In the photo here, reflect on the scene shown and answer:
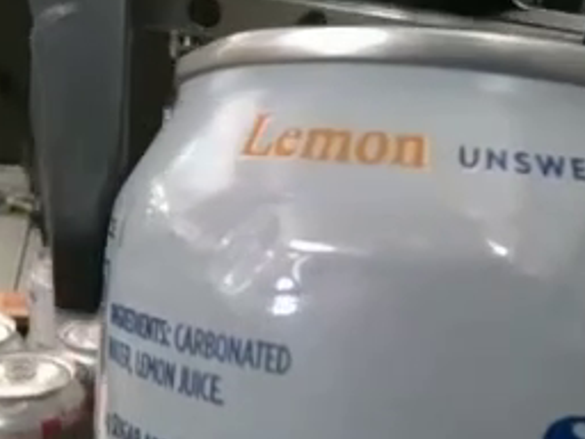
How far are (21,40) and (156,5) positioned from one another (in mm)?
23

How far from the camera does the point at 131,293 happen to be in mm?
65

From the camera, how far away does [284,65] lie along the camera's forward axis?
2.50 inches

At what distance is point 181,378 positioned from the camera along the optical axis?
59 millimetres

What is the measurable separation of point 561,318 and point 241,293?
0.024 metres

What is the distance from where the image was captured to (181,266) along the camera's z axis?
0.060m

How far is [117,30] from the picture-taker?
0.303ft

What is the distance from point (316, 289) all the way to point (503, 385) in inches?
0.61

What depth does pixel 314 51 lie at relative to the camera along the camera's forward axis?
62 millimetres

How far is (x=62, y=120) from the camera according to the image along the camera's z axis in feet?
0.283

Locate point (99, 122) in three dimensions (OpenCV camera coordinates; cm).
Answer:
(-2.2, -1.1, 8.6)

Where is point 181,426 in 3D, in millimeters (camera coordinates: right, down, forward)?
(-9, 17, 59)

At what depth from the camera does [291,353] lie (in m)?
0.055

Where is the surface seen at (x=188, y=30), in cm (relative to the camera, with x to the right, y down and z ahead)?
(-1.8, -3.2, 13.3)

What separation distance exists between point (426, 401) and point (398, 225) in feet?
0.043

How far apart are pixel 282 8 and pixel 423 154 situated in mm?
81

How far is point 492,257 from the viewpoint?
0.054m
